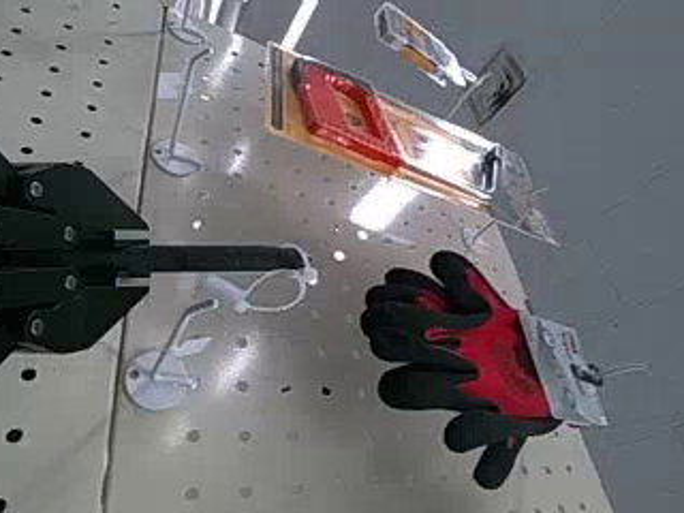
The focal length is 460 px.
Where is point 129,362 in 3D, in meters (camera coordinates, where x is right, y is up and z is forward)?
(-0.116, -0.058, 0.250)

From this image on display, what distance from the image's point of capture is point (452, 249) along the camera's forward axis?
1.602 feet

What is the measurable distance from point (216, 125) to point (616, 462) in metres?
0.806

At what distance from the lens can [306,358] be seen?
31.4 centimetres

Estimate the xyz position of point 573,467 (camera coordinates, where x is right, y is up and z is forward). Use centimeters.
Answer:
(20.2, -18.4, 40.0)

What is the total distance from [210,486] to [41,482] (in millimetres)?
77

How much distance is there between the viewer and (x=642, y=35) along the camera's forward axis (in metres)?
1.027

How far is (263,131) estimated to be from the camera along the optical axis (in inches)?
16.80

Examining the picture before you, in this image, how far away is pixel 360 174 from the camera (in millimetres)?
474

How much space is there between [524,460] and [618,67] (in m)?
1.030

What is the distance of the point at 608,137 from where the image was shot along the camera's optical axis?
3.316 feet

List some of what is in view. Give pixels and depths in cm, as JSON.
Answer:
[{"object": "orange packet", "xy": [379, 129], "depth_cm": 34.9}, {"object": "white hook", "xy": [289, 281], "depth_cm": 34.3}]

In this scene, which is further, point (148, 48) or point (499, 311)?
point (148, 48)

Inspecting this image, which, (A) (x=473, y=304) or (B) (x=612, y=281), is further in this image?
(B) (x=612, y=281)

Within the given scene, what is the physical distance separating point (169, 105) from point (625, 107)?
997mm

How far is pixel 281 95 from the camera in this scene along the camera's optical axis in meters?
0.324

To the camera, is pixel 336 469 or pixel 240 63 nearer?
pixel 336 469

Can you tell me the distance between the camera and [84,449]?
0.217 m
